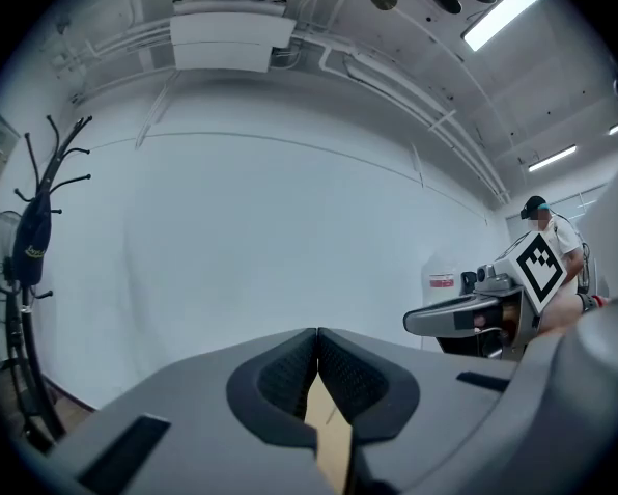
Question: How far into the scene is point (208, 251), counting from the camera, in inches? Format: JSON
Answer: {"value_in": 35.9}

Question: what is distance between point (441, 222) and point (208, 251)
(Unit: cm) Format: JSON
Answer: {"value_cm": 246.1}

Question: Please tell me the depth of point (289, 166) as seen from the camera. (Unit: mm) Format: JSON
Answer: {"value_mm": 1200}

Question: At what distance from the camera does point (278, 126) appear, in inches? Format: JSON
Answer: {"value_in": 50.2}

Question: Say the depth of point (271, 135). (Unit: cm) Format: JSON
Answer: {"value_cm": 122.9}

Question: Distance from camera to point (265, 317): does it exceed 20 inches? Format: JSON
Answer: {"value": true}

